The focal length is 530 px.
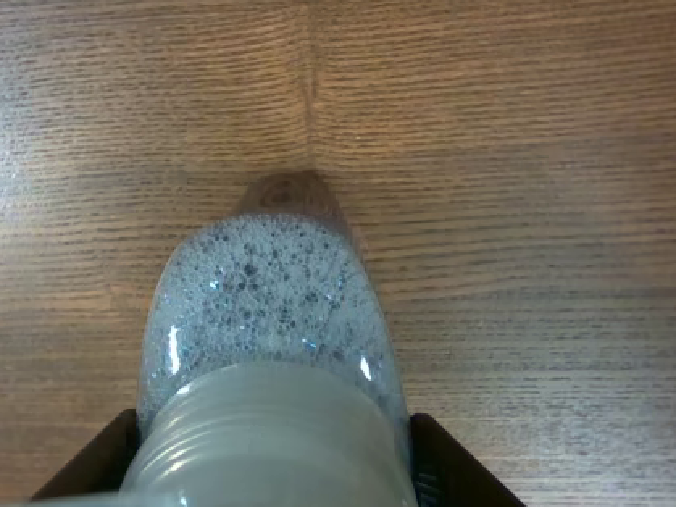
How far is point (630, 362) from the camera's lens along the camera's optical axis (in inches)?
7.93

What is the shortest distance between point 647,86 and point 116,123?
7.01 inches

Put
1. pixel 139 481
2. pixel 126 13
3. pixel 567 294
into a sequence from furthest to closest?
pixel 567 294 → pixel 126 13 → pixel 139 481

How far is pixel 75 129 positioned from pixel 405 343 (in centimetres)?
14.0

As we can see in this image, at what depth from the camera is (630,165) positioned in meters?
0.186

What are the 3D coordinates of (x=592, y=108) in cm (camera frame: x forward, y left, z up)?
(18.1, -8.4, 4.8)

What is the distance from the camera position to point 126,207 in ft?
0.590

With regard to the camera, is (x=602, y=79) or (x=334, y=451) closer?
(x=334, y=451)

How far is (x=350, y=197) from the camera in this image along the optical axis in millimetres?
183

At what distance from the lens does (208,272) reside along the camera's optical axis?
0.285 feet

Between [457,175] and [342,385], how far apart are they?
0.117m

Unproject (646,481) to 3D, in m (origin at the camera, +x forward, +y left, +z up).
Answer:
(0.213, -0.117, -0.087)

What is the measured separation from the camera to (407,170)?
0.598ft

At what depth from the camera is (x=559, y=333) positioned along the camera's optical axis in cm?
19.8

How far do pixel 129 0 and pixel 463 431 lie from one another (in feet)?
0.639

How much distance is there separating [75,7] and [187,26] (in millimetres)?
39

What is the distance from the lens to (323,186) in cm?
18.2

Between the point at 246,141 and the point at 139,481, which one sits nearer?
the point at 139,481

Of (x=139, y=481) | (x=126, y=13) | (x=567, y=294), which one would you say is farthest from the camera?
(x=567, y=294)

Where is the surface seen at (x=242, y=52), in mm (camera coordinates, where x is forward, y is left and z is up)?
(171, 32, 67)

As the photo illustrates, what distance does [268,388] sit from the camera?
78 millimetres

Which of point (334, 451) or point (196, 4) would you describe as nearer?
point (334, 451)

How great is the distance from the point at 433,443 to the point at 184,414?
37 millimetres
